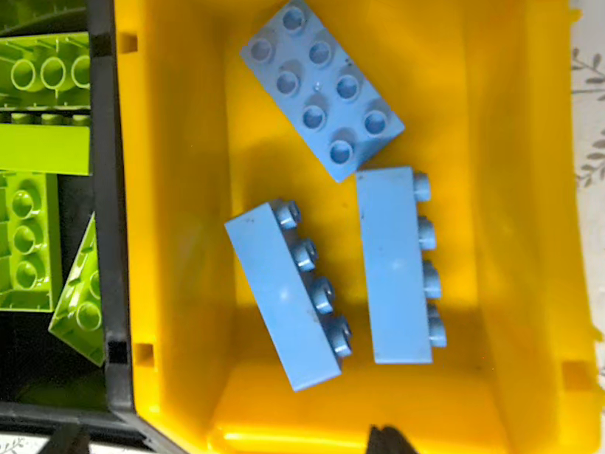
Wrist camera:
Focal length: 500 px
> I'm trying to figure out if pixel (594, 12) or pixel (136, 156) is closer to the camera. Which?
pixel (136, 156)
> Pixel (266, 117) closer than pixel (569, 58)? Reply YES or NO.
NO
> What is the distance between the camera and the yellow bin at (519, 107) (centimetres)?
13.6
> Out of pixel (526, 417) and pixel (248, 370), which one is the farther away?
pixel (248, 370)
> Please tell me the depth of pixel (395, 150) as seen from the camera. Measure in centimetres.
20.9
> Determine the distance from the yellow bin at (519, 107) to pixel (266, 117). Measure in centimetres.
10.5
